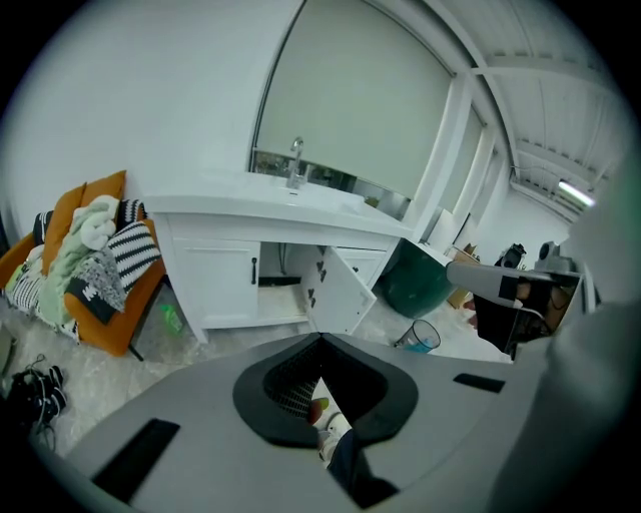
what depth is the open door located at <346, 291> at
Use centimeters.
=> The depth is 50.8 cm.
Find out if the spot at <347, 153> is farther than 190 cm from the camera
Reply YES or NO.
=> NO
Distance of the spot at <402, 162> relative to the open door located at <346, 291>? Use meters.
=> Roughly 1.333 m.
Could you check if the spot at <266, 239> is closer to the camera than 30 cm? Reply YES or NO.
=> NO
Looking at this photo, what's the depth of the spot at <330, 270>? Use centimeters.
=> Approximately 61.4 cm.
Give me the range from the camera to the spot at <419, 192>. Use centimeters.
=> It's 136.9 cm away.
